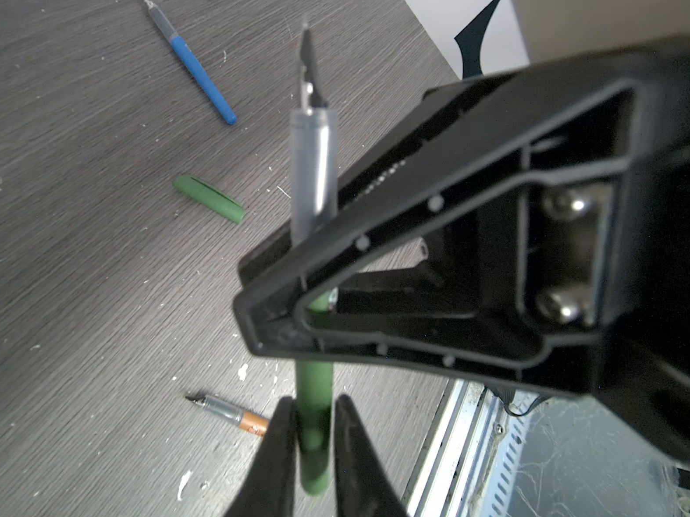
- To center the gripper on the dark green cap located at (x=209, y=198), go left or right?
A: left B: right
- A
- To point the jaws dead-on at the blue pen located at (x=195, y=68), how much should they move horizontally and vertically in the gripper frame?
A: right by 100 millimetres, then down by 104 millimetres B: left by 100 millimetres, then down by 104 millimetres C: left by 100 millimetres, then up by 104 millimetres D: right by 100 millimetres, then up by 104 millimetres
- C
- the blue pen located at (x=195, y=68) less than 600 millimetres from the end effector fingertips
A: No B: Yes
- B
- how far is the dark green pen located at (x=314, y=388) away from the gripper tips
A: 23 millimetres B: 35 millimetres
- A
